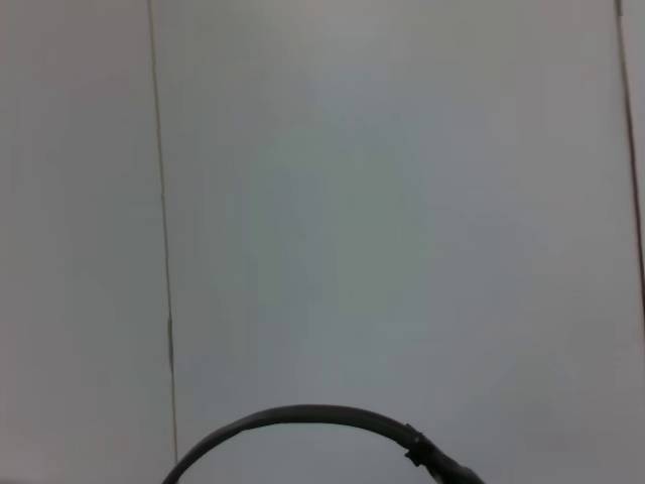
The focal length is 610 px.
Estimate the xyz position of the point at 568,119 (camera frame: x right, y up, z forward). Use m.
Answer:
(0.150, 0.078, 0.386)

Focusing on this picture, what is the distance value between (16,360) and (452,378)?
513mm

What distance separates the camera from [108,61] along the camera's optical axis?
23.82 inches

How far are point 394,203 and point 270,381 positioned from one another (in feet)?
0.614

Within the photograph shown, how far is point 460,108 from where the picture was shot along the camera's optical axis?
0.423 m

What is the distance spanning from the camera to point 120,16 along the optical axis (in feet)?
1.947

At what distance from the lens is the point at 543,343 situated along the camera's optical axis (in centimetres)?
39.7

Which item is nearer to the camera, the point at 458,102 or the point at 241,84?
the point at 458,102

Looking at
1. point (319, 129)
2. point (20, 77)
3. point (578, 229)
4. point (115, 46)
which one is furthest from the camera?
point (20, 77)

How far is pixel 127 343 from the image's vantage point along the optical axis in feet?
1.982

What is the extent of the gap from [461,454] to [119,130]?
43.0 cm

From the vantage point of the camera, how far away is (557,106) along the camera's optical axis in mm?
389

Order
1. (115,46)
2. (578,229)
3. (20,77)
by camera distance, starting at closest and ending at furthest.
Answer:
(578,229) < (115,46) < (20,77)

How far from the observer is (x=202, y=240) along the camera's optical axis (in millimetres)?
553

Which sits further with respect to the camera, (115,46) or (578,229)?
(115,46)

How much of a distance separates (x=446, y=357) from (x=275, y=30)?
294 millimetres

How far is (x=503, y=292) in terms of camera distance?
410 millimetres

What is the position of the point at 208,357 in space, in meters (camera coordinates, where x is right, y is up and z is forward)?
(-0.109, -0.103, 0.551)

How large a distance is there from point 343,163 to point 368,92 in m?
0.057

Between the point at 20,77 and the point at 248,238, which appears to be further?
the point at 20,77

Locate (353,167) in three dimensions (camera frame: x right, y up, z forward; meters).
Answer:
(0.019, 0.058, 0.469)

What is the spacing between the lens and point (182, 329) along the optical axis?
1.859 feet

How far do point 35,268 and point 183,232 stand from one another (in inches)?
8.62
